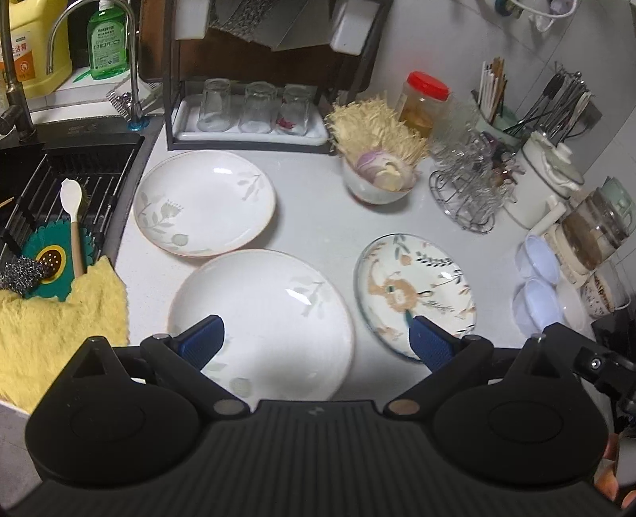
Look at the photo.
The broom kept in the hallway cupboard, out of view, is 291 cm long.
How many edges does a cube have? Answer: A cube has 12 edges.
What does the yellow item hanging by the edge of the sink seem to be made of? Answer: It seems to be made of soft fabric.
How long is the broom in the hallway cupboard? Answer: The broom is 291 cm long.
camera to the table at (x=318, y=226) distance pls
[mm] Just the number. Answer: 423
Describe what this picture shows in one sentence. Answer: A kitchen counter holds three plates, some glasses, jars and utensils, with a sink and a yellow cloth on the left and a black gripper with blue tips in the foreground.
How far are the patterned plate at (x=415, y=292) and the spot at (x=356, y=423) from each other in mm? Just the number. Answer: 360
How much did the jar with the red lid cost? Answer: Can't tell from the photo.
